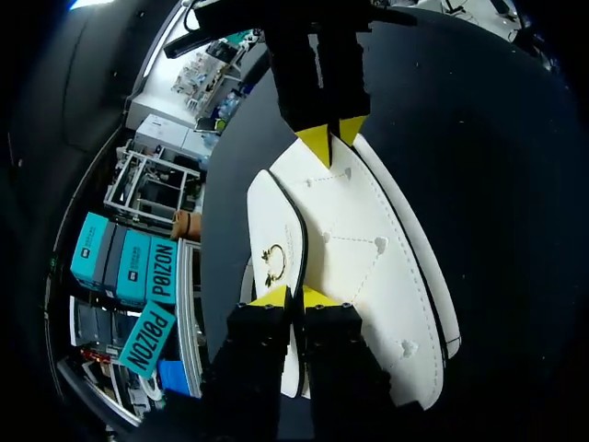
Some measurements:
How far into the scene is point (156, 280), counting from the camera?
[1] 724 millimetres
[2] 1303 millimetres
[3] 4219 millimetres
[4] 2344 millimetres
1
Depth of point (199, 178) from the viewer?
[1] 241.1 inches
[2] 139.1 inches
2
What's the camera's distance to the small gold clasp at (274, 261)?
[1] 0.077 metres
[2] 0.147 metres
2
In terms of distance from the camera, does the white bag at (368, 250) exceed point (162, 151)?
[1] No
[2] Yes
1
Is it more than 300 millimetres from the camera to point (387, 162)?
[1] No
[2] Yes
1
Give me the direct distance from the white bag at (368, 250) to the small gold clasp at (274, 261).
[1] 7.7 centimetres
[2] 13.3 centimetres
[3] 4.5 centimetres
1
